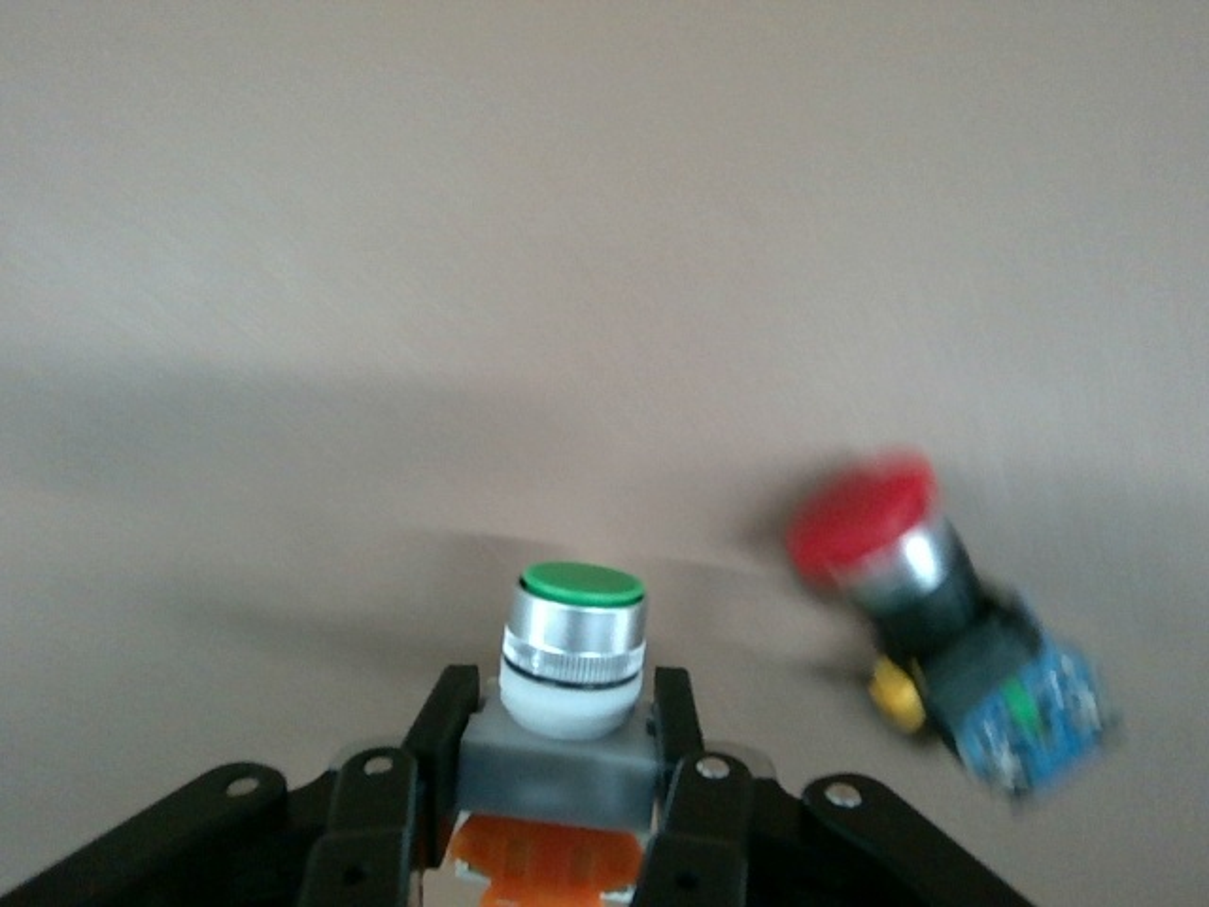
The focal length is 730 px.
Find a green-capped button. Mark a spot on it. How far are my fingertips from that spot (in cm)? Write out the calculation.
Where the fingertips would meet: at (564, 738), depth ≈ 16.4 cm
Green-capped button: at (556, 581), depth ≈ 13.8 cm
Ahead = object depth - fingertip depth = 13.8 - 16.4 = -2.6 cm
Right of the fingertips ≈ 0.0 cm
Down from the fingertips ≈ -4.0 cm
Straight-line distance = √(ahead² + right² + down²) = √((-2.6)² + 0.0² + (-4.0)²) = 4.8 cm
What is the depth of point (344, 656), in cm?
19.4
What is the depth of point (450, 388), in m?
0.189
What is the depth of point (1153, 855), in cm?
19.4
